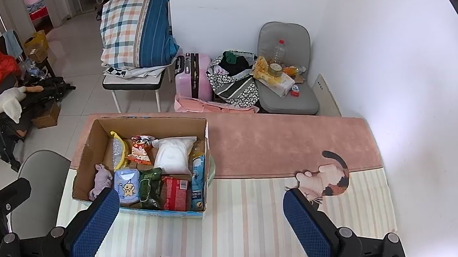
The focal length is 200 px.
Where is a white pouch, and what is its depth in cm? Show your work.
Position in the image: (173, 154)
Edges: (174, 137), (174, 174)
Size in pixels = 174 - 137 = 37 px
True size ≈ 10.2 cm
Distance = focal length × true size / size in pixels = 200 × 10.2 / 37 = 55.1 cm
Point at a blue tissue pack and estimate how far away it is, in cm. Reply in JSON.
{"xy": [127, 186], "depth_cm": 49.6}
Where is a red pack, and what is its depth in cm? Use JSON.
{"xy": [176, 192], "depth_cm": 48.1}
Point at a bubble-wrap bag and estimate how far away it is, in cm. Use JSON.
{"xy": [119, 150], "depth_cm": 55.0}
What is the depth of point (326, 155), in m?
0.585
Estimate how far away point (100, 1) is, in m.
3.211
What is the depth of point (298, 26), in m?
1.040
